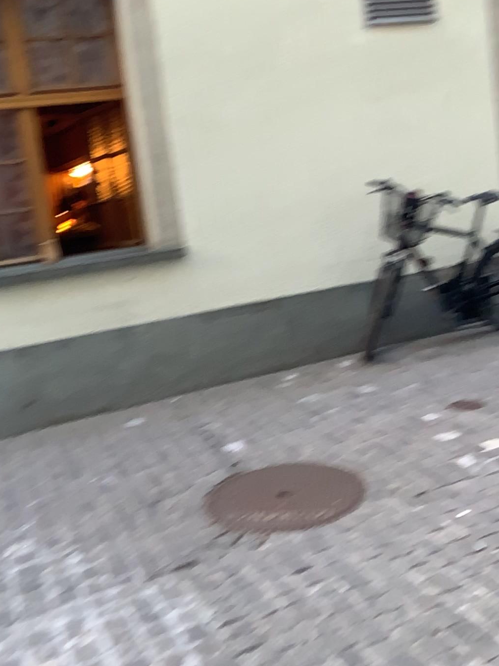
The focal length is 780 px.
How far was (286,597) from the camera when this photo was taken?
8.72 feet

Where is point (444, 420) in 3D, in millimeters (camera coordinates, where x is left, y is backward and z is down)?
(-1015, -4170, 456)

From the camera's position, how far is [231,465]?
13.1 feet

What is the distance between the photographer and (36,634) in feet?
8.72

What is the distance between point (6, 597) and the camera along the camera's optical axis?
2953 millimetres

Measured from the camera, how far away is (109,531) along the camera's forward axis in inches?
135

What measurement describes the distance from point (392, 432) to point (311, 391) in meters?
0.99

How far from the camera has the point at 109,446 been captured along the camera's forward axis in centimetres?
452

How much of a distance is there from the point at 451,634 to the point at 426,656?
4.9 inches

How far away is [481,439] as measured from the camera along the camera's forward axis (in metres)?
3.84

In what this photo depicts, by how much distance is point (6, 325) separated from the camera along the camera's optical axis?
16.1 feet

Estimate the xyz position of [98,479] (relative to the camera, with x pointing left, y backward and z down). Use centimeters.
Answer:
(77, -403, 75)

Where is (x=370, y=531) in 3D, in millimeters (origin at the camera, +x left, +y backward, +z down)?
(-460, -3059, 753)

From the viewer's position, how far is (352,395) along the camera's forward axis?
484cm
